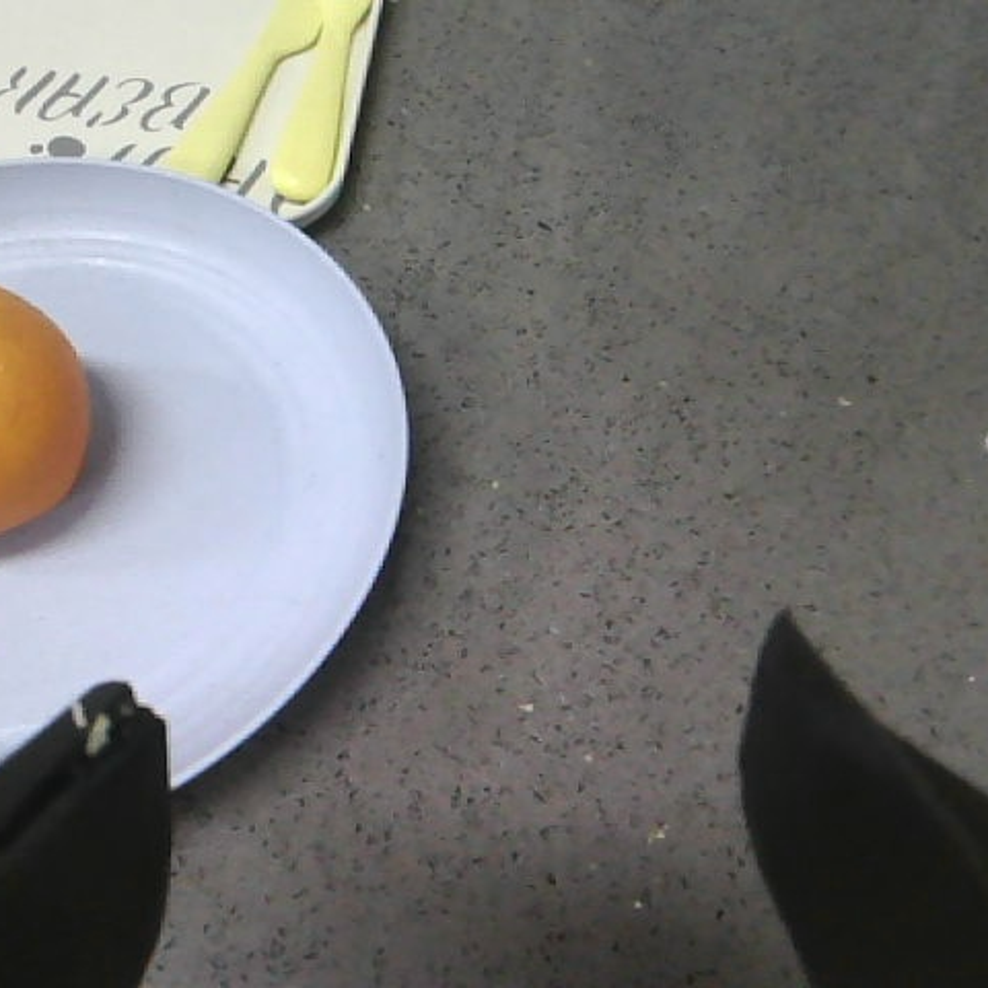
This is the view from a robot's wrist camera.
Need the left-right offset of the plate at [208, 560] wrt the fingertips. 0.067 m to the left
What is the projected distance from the fingertips to the plate at [208, 560] along the approach direction? 0.166 m
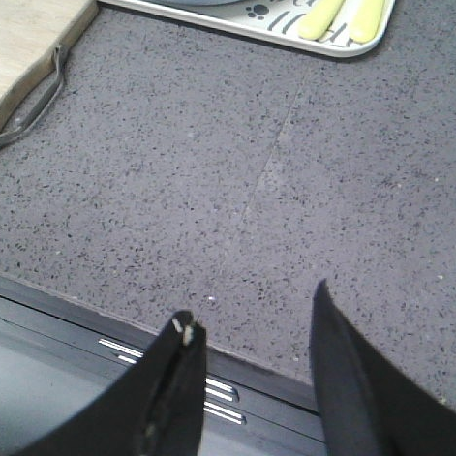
Need the left-right offset of the wooden cutting board at [0, 37] wrt the fingertips. 0.202 m to the left
What is the projected distance from the fingertips to the wooden cutting board at [0, 37] along the approach direction? 0.310 m
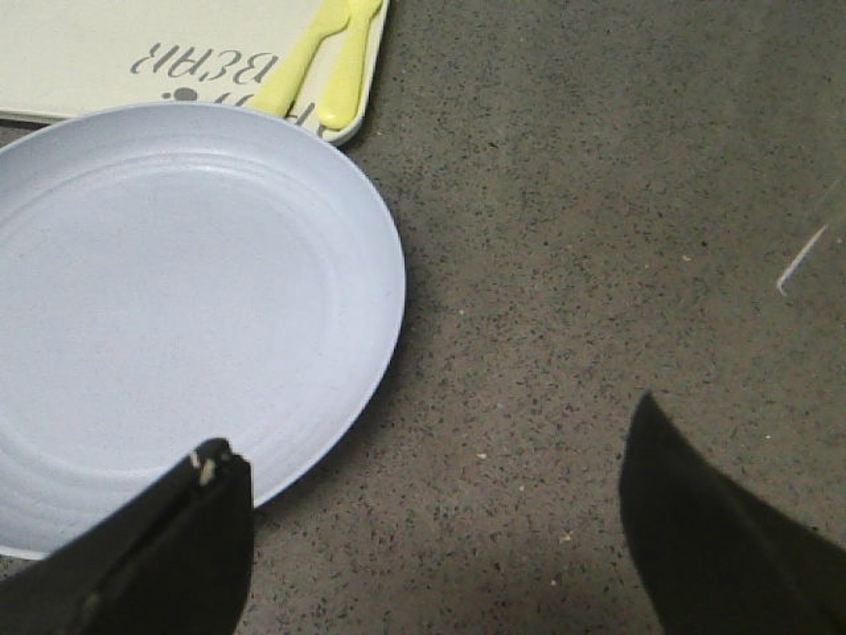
Need the left-right offset of the plate at [204, 271] wrt the fingertips. 0.108 m to the left
What is the projected distance from the fingertips to the plate at [204, 271] along the approach direction? 0.202 m
